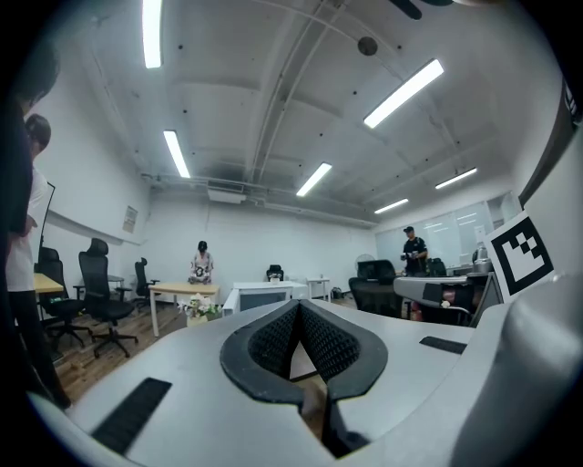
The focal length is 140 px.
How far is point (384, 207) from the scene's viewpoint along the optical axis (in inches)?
164.19

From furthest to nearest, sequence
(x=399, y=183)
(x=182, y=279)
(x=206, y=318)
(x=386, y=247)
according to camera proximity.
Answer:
(x=386, y=247)
(x=399, y=183)
(x=182, y=279)
(x=206, y=318)

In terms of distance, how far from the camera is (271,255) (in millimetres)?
3928

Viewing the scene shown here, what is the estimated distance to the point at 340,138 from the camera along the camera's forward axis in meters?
2.549

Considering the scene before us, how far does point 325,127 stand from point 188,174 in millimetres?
2925

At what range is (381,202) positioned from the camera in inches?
207.08

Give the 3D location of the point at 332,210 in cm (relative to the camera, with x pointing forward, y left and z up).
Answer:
(502.8, -145.5, 86.3)

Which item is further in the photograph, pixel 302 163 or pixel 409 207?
pixel 409 207

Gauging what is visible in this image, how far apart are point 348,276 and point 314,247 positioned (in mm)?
1746

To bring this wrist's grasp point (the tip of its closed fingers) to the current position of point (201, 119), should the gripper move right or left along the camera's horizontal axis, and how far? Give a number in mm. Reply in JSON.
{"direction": "left", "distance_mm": 1649}

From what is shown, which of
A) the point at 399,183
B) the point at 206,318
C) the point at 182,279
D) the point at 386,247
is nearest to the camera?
the point at 206,318

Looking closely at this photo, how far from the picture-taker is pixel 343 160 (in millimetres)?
3219

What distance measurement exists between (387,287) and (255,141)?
3.026 m

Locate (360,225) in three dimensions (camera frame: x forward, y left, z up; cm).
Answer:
(558.4, -283.9, 32.0)

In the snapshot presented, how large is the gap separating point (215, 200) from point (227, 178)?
721 millimetres

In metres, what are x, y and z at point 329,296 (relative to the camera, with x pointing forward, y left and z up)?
(3.730, -1.019, -1.855)

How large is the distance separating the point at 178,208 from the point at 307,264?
13.909 ft

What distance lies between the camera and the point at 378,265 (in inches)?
42.01

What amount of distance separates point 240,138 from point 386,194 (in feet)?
17.129

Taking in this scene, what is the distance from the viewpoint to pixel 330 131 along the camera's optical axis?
240.1 cm

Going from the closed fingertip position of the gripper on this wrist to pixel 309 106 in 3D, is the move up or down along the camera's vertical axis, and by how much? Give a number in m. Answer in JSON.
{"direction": "up", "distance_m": 2.173}

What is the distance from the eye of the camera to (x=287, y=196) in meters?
4.434

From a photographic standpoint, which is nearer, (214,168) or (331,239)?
(214,168)

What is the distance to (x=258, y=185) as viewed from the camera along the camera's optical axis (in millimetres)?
3115

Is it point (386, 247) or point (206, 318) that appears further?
point (386, 247)

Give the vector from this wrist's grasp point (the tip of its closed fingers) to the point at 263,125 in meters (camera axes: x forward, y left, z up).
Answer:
(1.910, 0.541, 1.940)

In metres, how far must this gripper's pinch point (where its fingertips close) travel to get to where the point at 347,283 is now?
5.261
